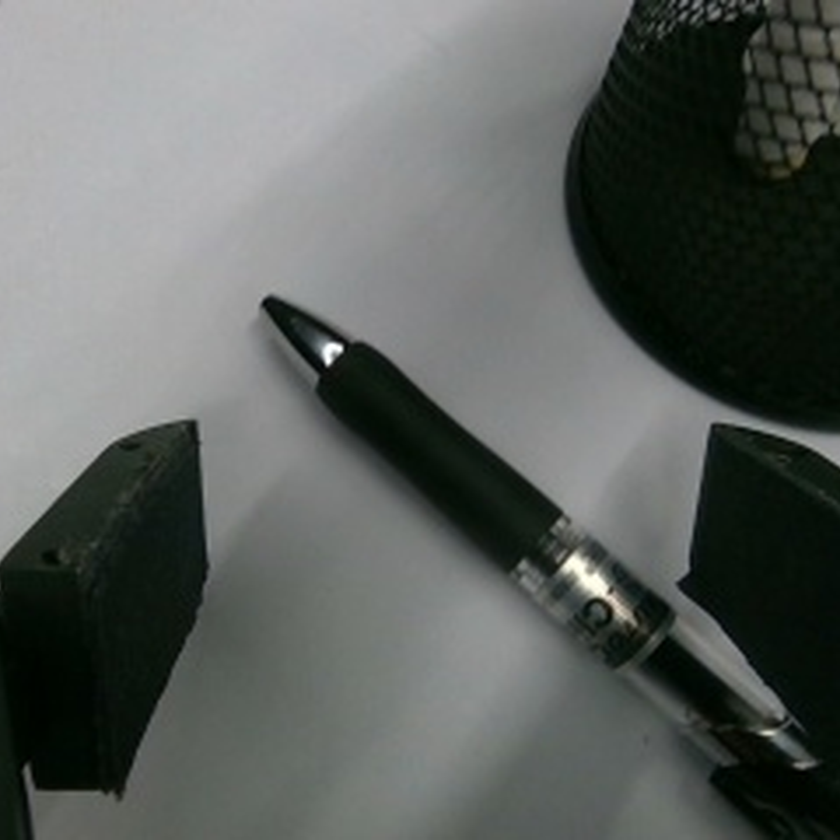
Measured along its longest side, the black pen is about 4 in.
